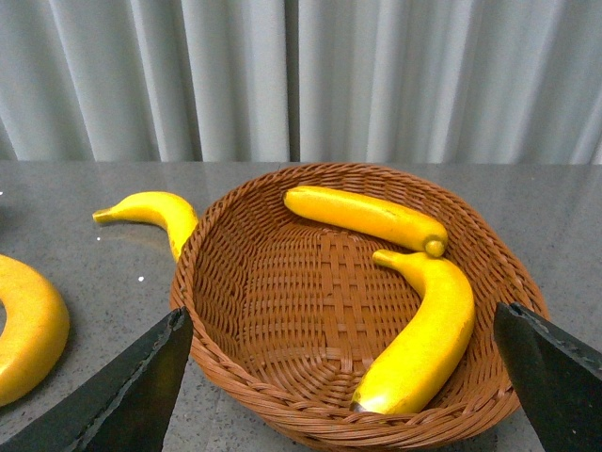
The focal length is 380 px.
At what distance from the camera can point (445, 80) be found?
576 mm

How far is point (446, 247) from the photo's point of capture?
0.35 meters

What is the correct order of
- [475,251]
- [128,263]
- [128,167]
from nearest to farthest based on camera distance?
[475,251]
[128,263]
[128,167]

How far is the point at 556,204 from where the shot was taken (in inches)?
19.56

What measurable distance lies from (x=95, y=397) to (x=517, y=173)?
662mm

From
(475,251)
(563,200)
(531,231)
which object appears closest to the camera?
(475,251)

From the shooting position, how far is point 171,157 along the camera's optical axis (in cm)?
65.6

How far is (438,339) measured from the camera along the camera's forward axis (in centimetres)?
23.2

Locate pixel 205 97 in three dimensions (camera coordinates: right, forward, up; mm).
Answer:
(-156, 605, 215)

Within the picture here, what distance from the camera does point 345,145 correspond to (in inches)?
25.78

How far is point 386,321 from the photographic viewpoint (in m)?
0.30

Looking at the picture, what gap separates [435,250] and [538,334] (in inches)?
9.07

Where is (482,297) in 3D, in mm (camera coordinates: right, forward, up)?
(138, 285, -51)

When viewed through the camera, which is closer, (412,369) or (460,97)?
(412,369)

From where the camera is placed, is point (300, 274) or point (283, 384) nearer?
point (283, 384)

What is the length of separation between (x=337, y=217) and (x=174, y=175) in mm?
323

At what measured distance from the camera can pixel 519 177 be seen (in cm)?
58.2

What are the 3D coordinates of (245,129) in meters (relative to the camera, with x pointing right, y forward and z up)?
(-0.099, 0.654, 0.176)

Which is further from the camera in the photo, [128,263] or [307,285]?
[128,263]

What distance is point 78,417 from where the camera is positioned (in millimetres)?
63

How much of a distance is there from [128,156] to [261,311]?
1.651 feet

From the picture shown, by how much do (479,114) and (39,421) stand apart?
0.69m

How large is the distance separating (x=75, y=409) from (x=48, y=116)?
74.2 cm
